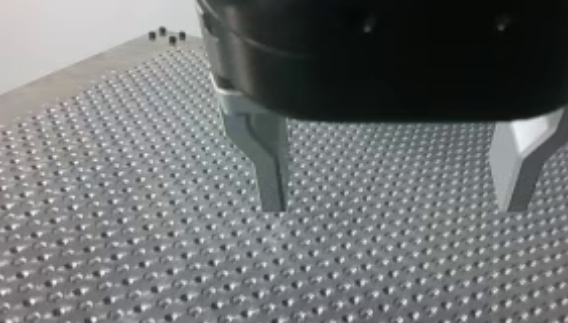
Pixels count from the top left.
Query: How far back from the lens is the surface at (208,243)? (in inches)
Result: Roughly 17.5 inches from the viewpoint.
Query: Pick the nearer of the surface at (160,15) and the surface at (297,178).
Result: The surface at (297,178) is closer.
Query: Camera-wise, the surface at (323,289) or the surface at (69,192), which is closer?
Result: The surface at (323,289) is nearer the lens.
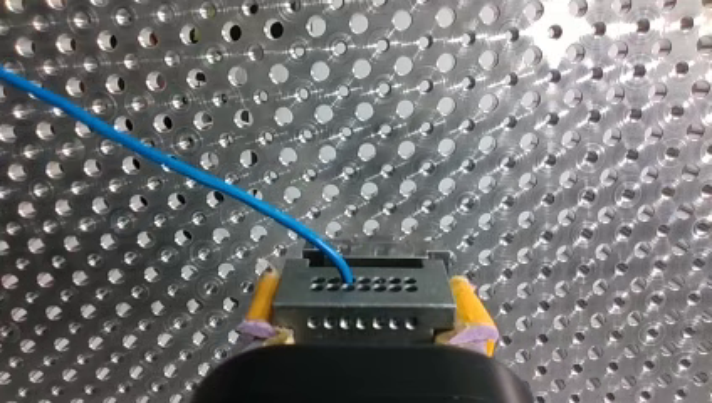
Query: How far back from the lens is the surface at (101,31)? (in inches)
Result: Roughly 9.4 inches from the viewpoint.
Query: Camera-wise, the surface at (554,385) or the surface at (378,20), which is closer?
Result: The surface at (378,20) is nearer the lens.
